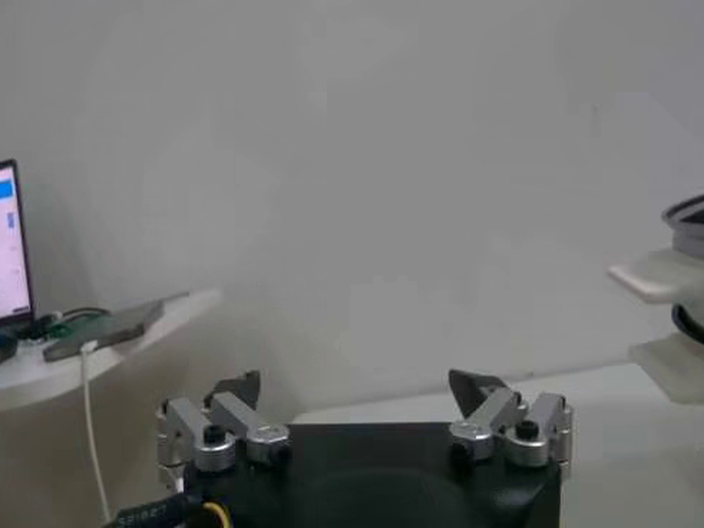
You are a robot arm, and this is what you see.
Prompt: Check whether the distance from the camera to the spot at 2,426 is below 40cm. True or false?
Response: False

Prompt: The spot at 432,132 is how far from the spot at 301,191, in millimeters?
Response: Approximately 196mm

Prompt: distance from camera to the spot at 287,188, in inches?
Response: Approximately 26.6in

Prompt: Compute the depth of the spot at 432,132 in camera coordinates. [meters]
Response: Approximately 0.628m

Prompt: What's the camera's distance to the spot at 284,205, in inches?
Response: Approximately 26.7in

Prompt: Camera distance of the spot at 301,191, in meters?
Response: Approximately 0.671m

